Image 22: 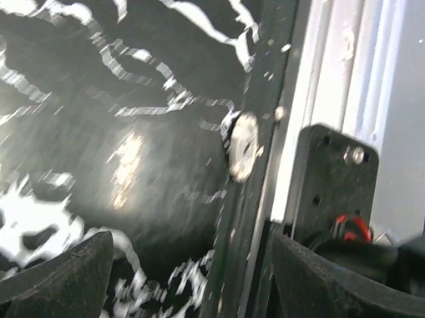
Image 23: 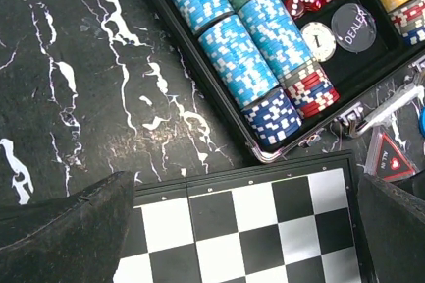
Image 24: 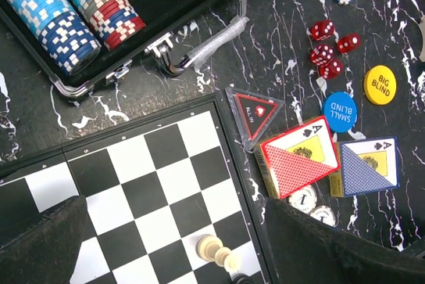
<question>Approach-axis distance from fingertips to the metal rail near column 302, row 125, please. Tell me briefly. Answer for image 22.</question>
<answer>Looks like 3.7 in.</answer>
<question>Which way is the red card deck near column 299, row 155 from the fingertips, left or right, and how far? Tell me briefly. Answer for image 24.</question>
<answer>Close to 5.3 in to the right.</answer>
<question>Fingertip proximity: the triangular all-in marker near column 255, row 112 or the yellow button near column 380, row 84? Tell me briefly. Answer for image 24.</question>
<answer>Nearer: the triangular all-in marker</answer>
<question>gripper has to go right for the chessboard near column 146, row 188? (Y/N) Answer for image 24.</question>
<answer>N.</answer>
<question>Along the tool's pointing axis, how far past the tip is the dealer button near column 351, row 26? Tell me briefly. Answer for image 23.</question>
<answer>I'd say 9.8 in.</answer>
